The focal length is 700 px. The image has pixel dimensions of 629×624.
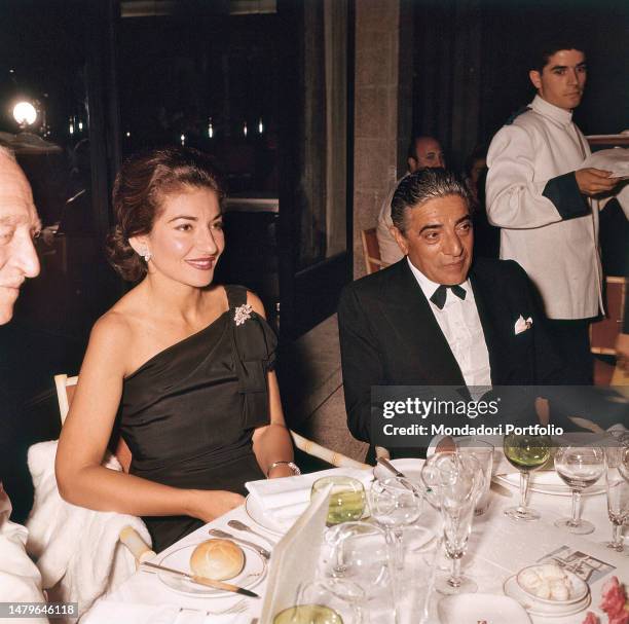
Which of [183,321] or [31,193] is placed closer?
[31,193]

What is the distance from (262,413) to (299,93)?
3.74 metres

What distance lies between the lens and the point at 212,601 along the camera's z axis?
1.18m

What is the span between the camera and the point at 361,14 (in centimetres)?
588

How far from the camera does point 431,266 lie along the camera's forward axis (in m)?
2.24

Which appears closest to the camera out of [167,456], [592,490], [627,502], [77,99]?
[627,502]

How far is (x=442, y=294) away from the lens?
2295mm

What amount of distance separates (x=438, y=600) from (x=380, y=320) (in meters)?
1.23

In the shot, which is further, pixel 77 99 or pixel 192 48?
pixel 192 48

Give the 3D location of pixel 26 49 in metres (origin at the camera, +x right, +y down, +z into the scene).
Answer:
(-1.41, -1.28, 3.42)

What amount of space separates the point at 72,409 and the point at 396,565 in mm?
1061

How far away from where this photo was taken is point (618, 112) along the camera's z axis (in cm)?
652

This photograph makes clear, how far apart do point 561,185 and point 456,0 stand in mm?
6291

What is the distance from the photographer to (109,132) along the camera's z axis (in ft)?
12.4

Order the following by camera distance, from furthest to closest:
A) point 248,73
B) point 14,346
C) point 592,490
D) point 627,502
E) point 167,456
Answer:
point 248,73 > point 14,346 > point 167,456 > point 592,490 > point 627,502

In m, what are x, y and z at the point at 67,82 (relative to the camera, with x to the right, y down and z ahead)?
(-1.29, -1.20, 3.66)

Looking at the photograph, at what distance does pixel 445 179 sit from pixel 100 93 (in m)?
2.31

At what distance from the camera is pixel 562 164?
3.24 m

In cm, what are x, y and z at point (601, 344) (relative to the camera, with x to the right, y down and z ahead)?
(143, 16, 348)

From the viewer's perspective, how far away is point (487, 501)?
1.47 metres

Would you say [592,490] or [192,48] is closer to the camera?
[592,490]

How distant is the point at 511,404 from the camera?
89.7 inches

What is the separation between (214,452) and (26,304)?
11.0 feet
